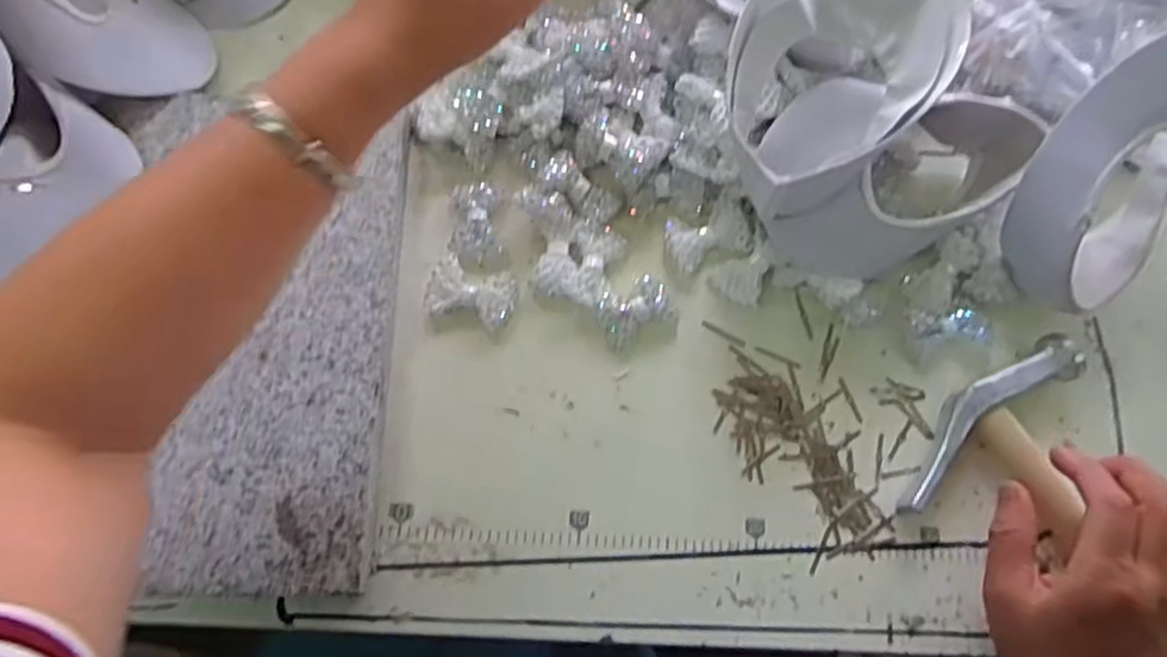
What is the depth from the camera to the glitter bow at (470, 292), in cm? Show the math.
Edges: (427, 280), (515, 309)
Real size across the line of sight ≈ 5.6 cm
Apparent size = √((515 − 427)² + (309 − 280)²) = 93 px
Focal length ≈ 740 px
Depth = focal length × real size ÷ apparent size = 740 × 5.6 ÷ 93 = 44.6 cm
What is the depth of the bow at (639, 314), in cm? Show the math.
Edges: (601, 327), (671, 297)
Real size across the line of sight ≈ 4.7 cm
Apparent size = √((671 − 601)² + (327 − 297)²) = 76 px
Depth = focal length × real size ÷ apparent size = 740 × 4.7 ÷ 76 = 45.8 cm
